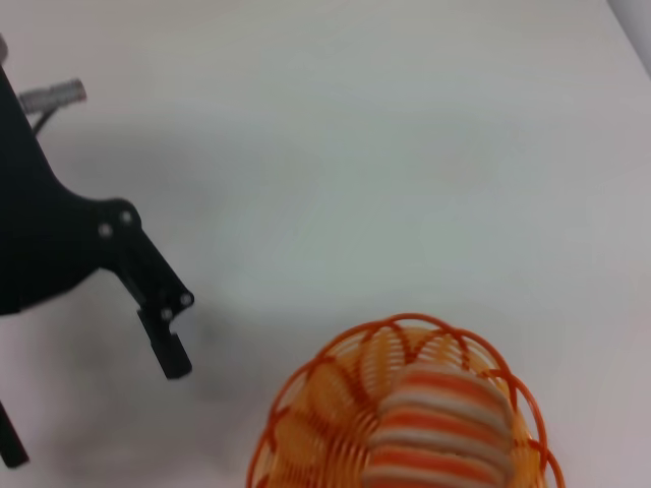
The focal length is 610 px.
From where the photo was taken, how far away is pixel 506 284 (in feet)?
1.209

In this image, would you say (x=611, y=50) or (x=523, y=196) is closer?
(x=523, y=196)

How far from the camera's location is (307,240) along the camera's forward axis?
0.364 meters

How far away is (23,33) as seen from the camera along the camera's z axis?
0.415 metres

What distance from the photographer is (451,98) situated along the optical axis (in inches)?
17.63

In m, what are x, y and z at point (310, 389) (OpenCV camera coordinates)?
(-0.011, 0.072, 0.307)

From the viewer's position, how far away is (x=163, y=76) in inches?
16.33

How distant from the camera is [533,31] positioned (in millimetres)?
506

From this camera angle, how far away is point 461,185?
0.405 metres

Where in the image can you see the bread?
[437, 428]

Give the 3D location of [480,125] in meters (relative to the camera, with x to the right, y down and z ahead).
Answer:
(0.105, -0.085, 0.437)

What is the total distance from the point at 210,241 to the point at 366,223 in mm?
95

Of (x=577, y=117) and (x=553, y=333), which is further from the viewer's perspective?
(x=577, y=117)

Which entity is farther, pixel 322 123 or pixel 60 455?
pixel 322 123

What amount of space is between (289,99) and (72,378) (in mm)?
226

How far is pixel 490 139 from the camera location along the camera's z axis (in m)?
0.431

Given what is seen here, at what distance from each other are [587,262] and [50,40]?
379mm

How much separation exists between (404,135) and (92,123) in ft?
0.660
